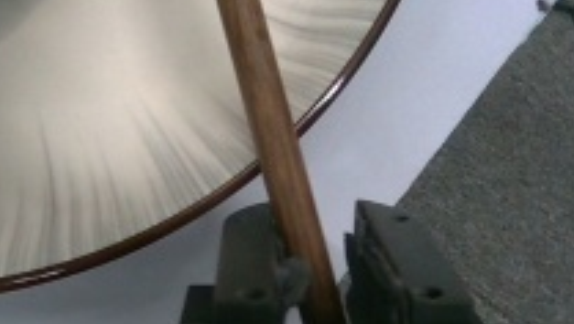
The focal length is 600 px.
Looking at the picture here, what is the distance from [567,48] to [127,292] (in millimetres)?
874

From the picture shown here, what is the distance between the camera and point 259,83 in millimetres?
88

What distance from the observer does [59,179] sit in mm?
113

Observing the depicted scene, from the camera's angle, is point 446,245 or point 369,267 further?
point 446,245

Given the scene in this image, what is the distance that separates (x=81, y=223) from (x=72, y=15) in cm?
4.3

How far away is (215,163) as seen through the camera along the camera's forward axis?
0.108 m

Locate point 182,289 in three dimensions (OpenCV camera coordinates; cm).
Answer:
(-2.3, 2.9, 13.0)

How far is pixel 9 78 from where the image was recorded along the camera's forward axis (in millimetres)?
118

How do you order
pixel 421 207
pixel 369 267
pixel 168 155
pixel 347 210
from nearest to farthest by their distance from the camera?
1. pixel 369 267
2. pixel 168 155
3. pixel 347 210
4. pixel 421 207

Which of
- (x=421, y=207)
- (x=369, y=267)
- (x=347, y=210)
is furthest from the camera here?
(x=421, y=207)

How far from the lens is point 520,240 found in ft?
2.804

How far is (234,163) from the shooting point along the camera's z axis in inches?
3.85

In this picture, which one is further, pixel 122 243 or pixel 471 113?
pixel 471 113

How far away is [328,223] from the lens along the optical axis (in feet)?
0.443

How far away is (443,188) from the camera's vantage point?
83.6 centimetres

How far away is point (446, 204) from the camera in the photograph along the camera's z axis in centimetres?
83.7

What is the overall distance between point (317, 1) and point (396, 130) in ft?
0.118

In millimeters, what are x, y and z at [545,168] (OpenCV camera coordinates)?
(366, 12, 862)

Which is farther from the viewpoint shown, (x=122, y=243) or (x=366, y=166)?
(x=366, y=166)

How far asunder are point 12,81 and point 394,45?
8.1 cm

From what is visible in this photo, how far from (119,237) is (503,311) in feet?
2.769

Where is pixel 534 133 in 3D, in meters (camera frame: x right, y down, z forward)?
(0.347, -0.039, 0.859)
